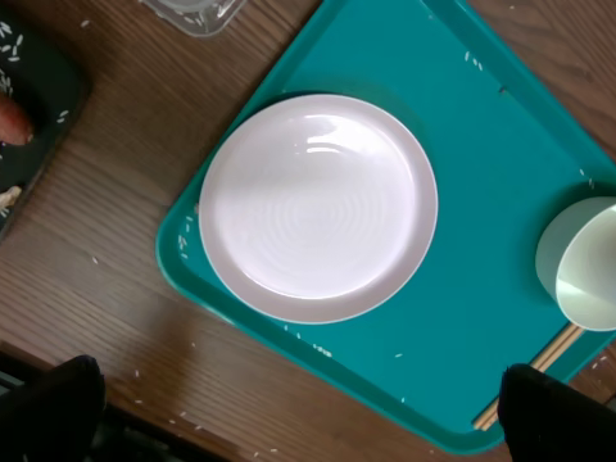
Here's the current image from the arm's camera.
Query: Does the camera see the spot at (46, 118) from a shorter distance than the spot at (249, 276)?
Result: yes
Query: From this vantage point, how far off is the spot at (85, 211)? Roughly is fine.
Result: approximately 320 mm
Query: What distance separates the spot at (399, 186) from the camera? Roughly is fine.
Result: approximately 340 mm
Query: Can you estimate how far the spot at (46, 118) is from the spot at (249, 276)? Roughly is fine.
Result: approximately 188 mm
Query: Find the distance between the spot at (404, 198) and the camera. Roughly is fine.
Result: approximately 343 mm
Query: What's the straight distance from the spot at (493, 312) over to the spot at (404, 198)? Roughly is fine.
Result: approximately 154 mm
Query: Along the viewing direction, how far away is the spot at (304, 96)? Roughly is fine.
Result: approximately 304 mm
